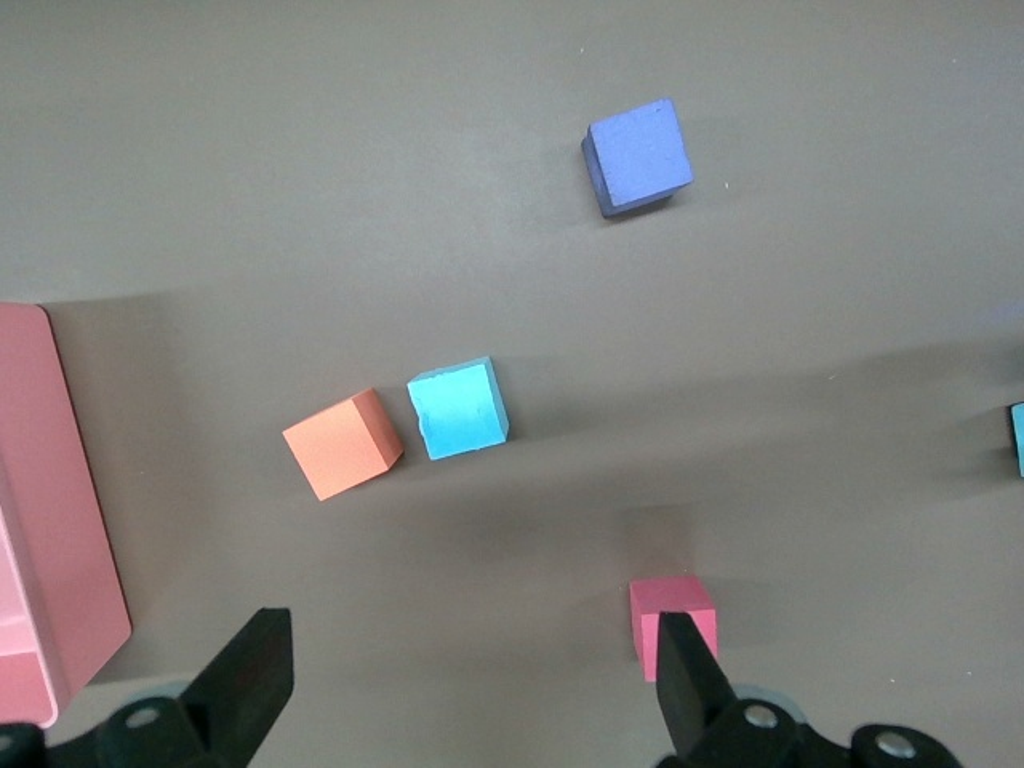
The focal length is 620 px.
(1) Tell me whether the orange block seen at column 343, row 447 needs to go down or up in the image to reach the blue block seen at column 634, row 151.
Solution: Up
(2) Picture the camera frozen in place: which way must the orange block seen at column 343, row 447 move to reach the horizontal centre of the image?
Solution: Right
(3) Horizontally speaking, does the pink bin seen at column 66, row 623 need to move left or right to be in the middle of the image?
Solution: Right
